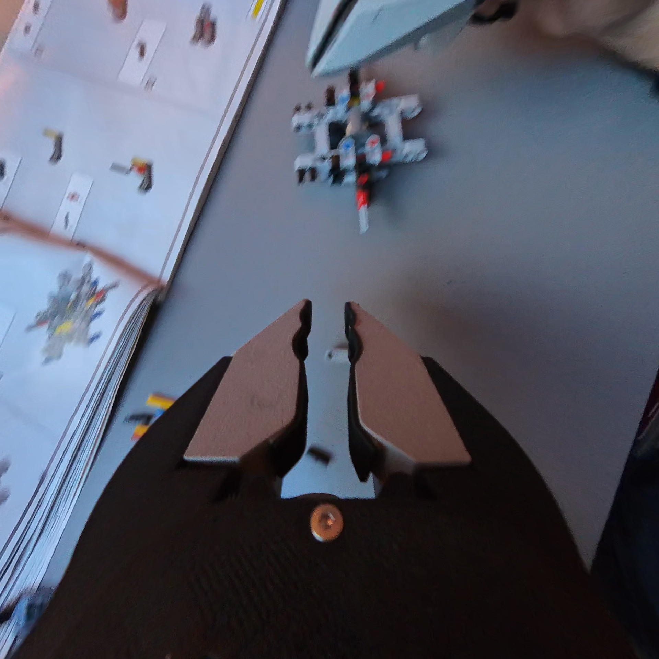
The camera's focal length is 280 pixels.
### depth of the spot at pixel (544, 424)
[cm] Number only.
18.2

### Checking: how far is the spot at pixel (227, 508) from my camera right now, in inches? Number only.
2.0

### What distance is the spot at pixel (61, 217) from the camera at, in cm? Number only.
20.2

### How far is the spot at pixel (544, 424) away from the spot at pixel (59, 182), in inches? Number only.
15.0

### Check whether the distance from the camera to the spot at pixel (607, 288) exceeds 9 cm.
yep

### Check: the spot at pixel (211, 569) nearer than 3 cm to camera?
nope

